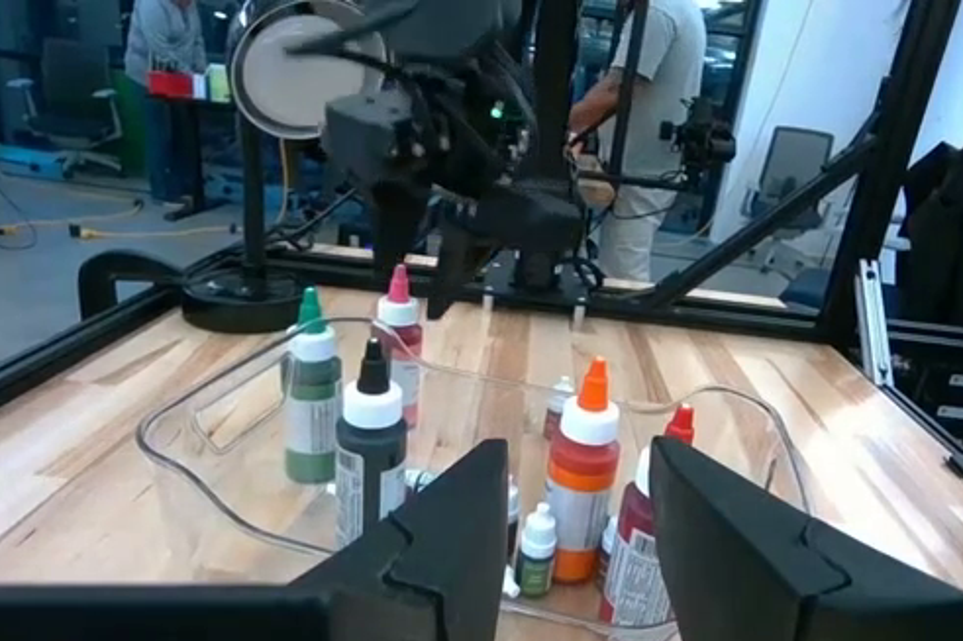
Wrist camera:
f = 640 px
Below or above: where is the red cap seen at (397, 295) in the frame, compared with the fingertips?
above
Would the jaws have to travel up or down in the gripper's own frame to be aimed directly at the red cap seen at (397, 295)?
down
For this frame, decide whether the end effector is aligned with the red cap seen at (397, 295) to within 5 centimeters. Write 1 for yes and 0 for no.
0
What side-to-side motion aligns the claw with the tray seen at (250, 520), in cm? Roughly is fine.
left by 17 centimeters
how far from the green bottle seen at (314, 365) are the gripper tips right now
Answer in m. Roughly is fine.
0.29 meters
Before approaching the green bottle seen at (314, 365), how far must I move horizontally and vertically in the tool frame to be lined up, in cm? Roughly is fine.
left by 13 centimeters; down by 7 centimeters
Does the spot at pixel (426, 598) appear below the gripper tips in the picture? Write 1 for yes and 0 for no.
1
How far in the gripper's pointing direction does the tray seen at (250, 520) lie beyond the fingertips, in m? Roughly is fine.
0.21 meters
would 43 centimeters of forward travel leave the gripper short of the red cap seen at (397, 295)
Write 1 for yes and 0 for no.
0
